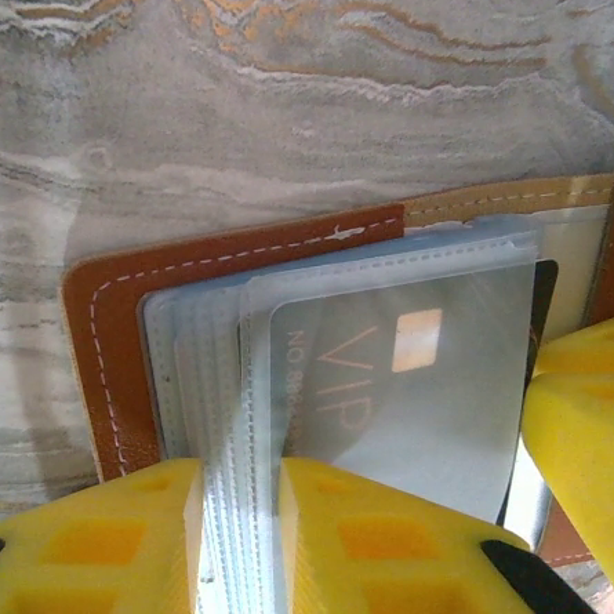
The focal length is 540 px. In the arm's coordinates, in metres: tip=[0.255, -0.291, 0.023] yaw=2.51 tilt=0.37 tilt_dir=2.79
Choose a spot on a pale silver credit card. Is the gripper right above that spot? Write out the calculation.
Pale silver credit card: at (406, 380)
Spot straight below the gripper: (239, 485)
Gap right in the image ≈ 0.028 m
Gap up in the image ≈ 0.018 m
Image right, in the arm's axes = (cos(yaw), sin(yaw)) = (cos(2.51), sin(2.51)) = (-0.807, 0.590)
Image up, in the arm's axes = (-sin(yaw), cos(yaw)) = (-0.590, -0.807)
Move = gap right × image right + gap up × image up = 0.028 × (-0.807, 0.590) + 0.018 × (-0.590, -0.807) = (-0.033, 0.002) m
New position = tip + move = (0.255, -0.291) + (-0.033, 0.002) = (0.222, -0.289) m
Length of the move = √((-0.033)² + 0.002²) = 0.033 m
Lined up (within 0.02 m)? 0.033 ≥ 0.02, so no
